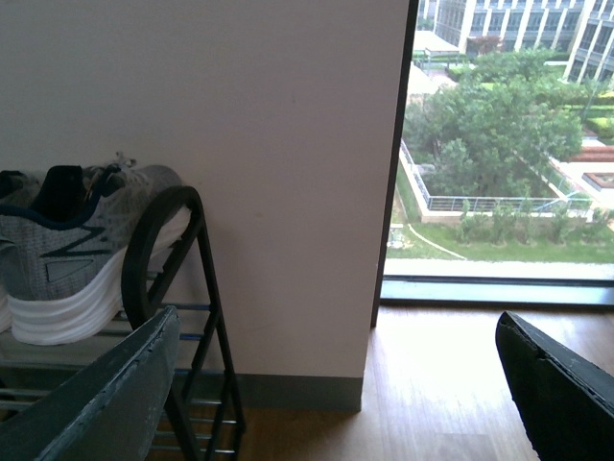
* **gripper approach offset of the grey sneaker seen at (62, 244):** 176mm.
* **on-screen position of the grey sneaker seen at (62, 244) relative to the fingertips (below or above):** Above.
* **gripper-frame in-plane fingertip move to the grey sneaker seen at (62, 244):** 200mm to the left, 85mm down.
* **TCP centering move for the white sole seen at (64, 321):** 201mm to the left, 140mm down.
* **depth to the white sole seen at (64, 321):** 301mm.
